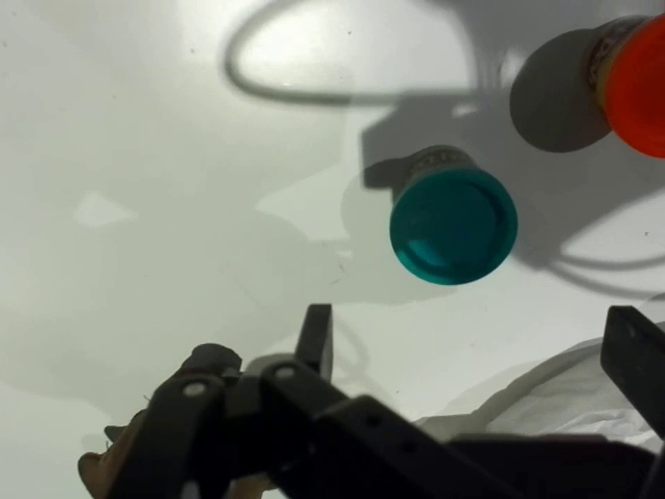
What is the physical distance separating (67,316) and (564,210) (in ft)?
0.940

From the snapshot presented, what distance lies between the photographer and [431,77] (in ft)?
0.736

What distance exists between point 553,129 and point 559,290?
0.091 meters

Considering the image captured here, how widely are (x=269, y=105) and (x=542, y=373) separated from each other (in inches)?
8.60

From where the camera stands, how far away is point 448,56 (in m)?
0.219

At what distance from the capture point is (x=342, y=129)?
24.0 centimetres

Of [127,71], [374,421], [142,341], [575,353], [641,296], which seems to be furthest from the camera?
[142,341]

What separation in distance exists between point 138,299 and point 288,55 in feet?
0.540

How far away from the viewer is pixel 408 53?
220 mm

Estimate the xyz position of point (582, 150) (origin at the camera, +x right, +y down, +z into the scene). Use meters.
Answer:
(0.119, -0.047, 0.232)

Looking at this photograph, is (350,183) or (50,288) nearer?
(350,183)

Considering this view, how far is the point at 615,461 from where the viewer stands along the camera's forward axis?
0.086m

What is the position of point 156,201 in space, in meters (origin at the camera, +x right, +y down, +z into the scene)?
(-0.090, -0.025, 0.269)

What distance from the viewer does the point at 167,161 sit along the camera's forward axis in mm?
258

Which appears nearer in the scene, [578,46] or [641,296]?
[578,46]

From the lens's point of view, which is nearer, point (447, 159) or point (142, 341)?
point (447, 159)

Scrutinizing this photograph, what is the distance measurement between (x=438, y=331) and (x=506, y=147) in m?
0.113

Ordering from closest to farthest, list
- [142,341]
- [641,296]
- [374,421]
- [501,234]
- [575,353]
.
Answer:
[374,421], [501,234], [641,296], [575,353], [142,341]

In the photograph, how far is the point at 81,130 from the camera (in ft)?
0.837

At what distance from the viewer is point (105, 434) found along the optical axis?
36.4 centimetres

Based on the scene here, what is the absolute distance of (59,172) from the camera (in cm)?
26.7

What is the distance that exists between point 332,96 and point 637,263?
180mm

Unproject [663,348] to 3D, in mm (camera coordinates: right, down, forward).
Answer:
(83, 25, 121)
